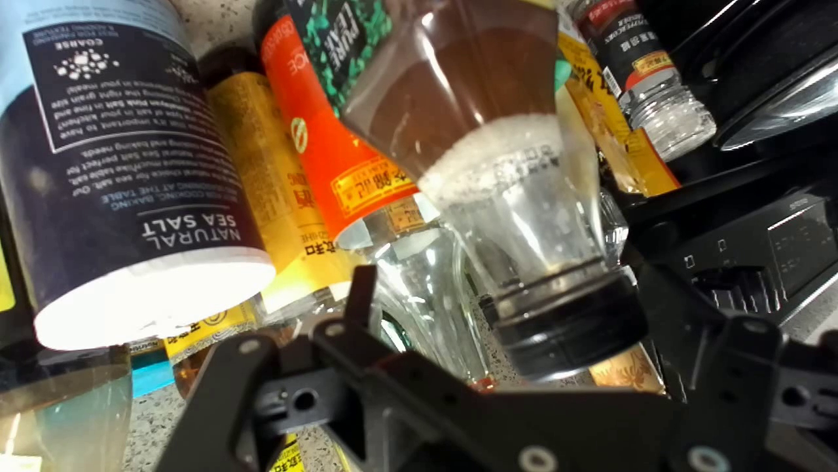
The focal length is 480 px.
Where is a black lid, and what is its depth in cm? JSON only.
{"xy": [557, 341], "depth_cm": 12.1}
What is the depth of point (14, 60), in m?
0.181
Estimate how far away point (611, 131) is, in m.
0.278
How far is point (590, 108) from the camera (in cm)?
25.9
